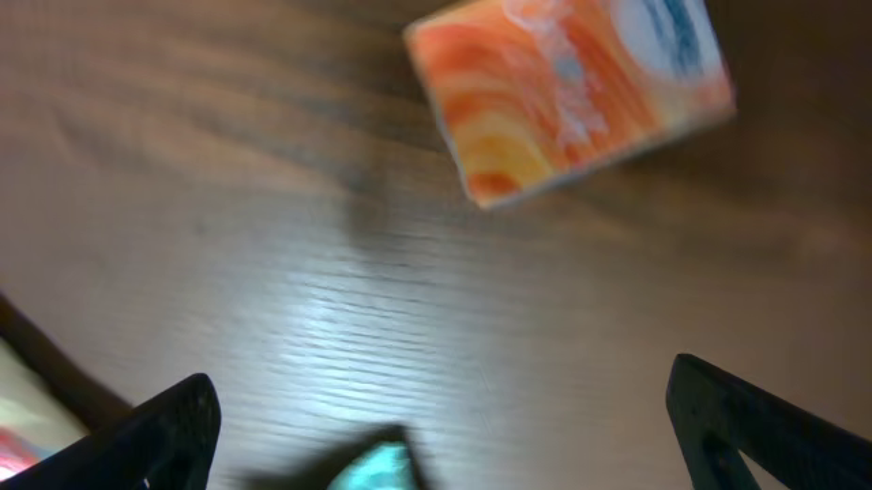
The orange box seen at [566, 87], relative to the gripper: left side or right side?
right
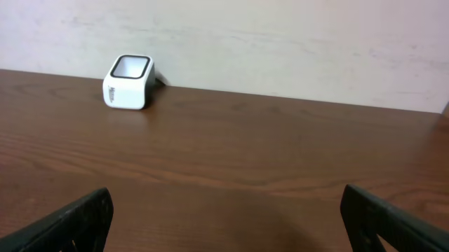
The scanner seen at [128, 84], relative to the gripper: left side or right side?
left
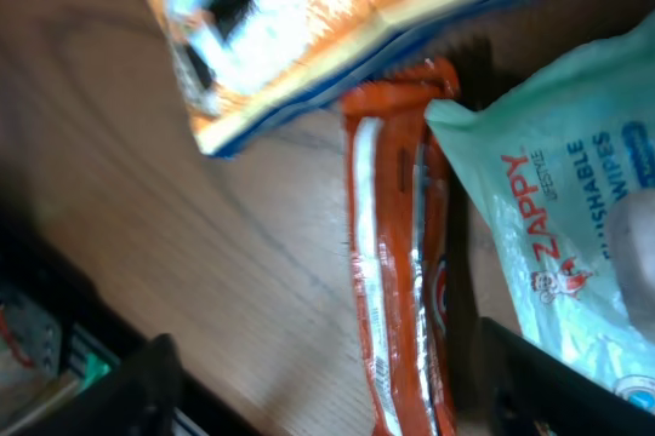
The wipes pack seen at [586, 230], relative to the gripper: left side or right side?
right
